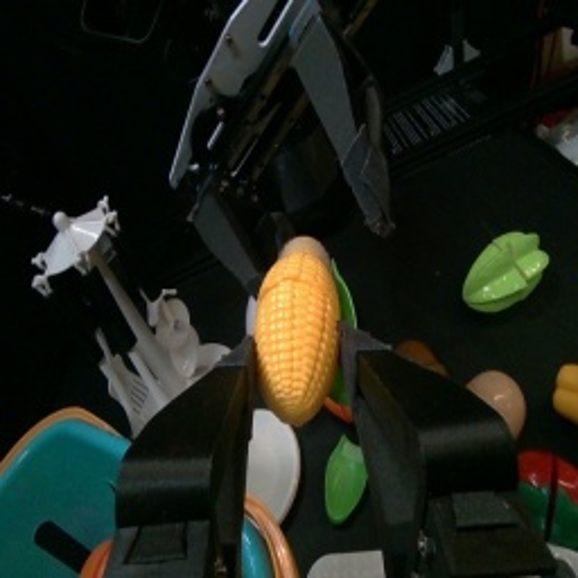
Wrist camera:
- What distance is the spot at pixel [25, 41] from the camera at?
a. 27.7 centimetres
b. 39.5 centimetres
c. 56.2 centimetres
- c
- Distance from the spot at pixel [132, 333] to the spot at pixel [558, 226]?
a. 6.4 centimetres
b. 40.3 centimetres
c. 11.8 centimetres
d. 21.8 centimetres
- b
- Give me the depth of the spot at pixel [400, 272].
a. 39.0 centimetres
b. 13.0 centimetres
c. 22.5 centimetres
d. 67.5 centimetres
- a
- what depth is the spot at pixel [414, 285] at
a. 20.9 centimetres
b. 37.2 centimetres
- b
